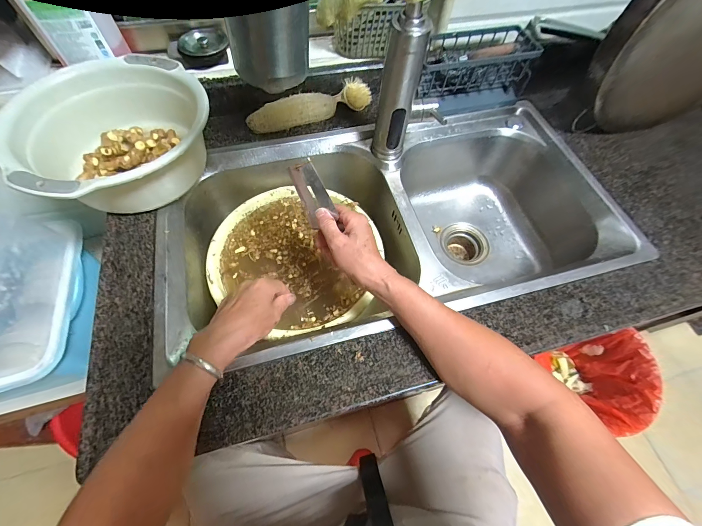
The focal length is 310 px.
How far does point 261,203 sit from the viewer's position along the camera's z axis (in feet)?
2.003

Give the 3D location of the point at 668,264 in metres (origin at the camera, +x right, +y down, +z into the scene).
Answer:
(0.487, 0.002, 0.471)

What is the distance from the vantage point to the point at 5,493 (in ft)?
3.099

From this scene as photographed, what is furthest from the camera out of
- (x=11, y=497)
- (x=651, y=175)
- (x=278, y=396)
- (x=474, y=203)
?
(x=11, y=497)

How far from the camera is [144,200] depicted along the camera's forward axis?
475 millimetres

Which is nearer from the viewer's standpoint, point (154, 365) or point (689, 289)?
point (154, 365)

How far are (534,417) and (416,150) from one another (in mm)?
489

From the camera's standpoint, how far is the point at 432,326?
0.359 meters

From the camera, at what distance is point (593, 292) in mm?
443

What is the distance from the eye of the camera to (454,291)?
0.473 metres

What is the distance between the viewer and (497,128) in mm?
629

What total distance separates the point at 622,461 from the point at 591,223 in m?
0.414

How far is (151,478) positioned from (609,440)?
1.358 ft

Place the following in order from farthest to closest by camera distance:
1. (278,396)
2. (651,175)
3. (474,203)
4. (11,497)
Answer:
1. (11,497)
2. (474,203)
3. (651,175)
4. (278,396)

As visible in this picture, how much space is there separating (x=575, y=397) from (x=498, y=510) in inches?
12.72

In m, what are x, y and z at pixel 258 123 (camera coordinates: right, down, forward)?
(-0.165, -0.248, 0.547)

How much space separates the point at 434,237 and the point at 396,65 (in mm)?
361

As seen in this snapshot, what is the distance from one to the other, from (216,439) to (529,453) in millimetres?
329

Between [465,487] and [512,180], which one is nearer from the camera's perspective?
[465,487]

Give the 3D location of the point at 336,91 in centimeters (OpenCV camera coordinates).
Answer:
(-2.8, -33.6, 60.1)

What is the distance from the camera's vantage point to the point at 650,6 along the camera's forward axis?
0.410 m

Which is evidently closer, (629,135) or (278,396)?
(278,396)

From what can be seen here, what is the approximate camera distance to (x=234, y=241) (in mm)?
578
